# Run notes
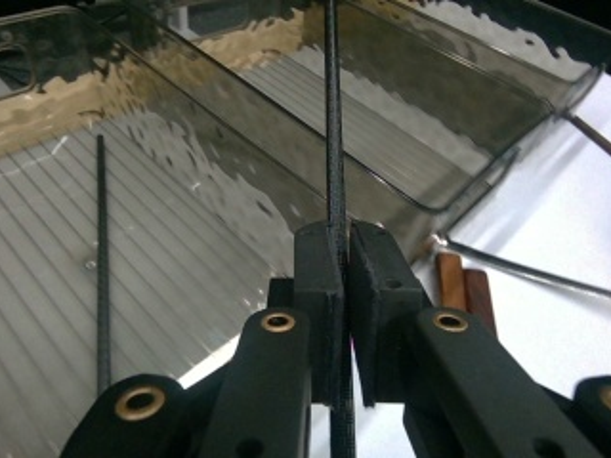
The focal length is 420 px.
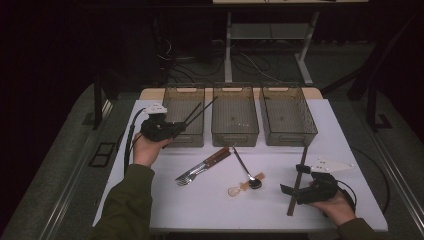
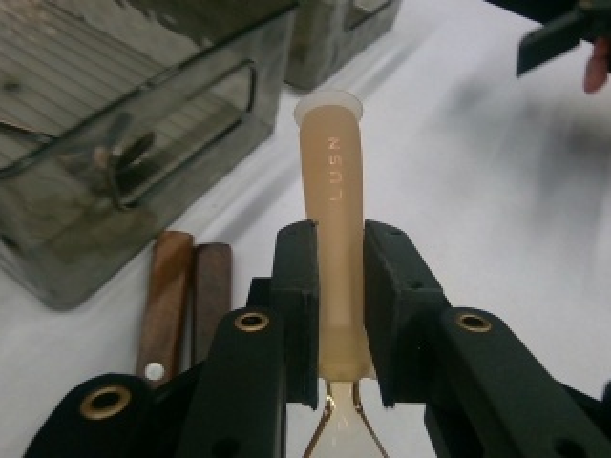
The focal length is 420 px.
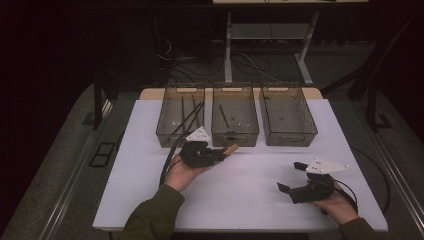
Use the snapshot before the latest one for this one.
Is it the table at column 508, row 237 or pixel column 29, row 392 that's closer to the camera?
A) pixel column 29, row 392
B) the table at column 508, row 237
A)
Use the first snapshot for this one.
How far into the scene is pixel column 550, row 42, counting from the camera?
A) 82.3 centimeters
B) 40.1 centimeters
B)
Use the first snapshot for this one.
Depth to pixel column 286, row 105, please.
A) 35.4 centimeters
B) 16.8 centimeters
A)
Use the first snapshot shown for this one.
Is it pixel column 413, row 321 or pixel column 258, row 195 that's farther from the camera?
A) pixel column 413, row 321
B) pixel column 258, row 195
B)
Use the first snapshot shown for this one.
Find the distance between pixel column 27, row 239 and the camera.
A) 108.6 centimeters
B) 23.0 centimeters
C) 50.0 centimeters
B)
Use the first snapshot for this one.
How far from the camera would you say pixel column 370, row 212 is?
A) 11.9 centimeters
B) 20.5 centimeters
B)
